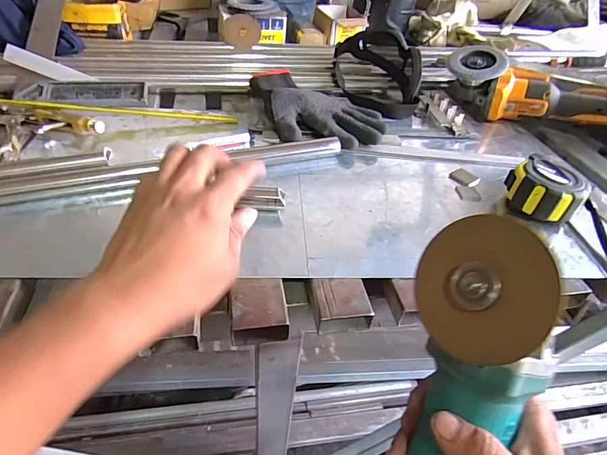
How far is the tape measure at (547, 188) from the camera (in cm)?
46.5
